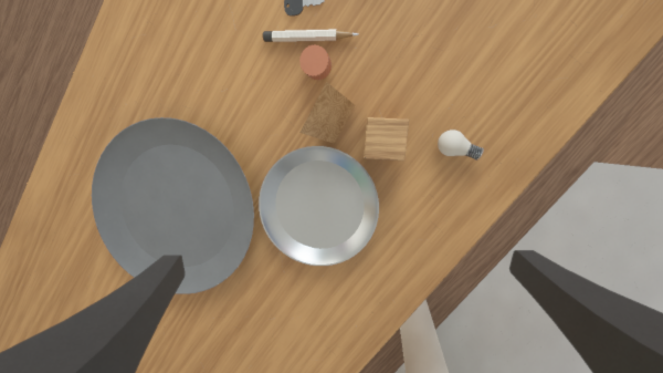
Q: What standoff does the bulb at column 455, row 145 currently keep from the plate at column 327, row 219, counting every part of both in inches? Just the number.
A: 3
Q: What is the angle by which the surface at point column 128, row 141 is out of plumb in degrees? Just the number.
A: 66
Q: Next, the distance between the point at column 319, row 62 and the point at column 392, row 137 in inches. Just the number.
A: 4
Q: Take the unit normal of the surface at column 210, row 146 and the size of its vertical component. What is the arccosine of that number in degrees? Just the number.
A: 23
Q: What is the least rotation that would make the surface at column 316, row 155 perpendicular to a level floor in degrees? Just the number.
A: 52
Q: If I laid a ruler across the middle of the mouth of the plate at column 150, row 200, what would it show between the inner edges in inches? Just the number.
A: 9
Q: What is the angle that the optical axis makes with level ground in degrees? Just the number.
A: 79
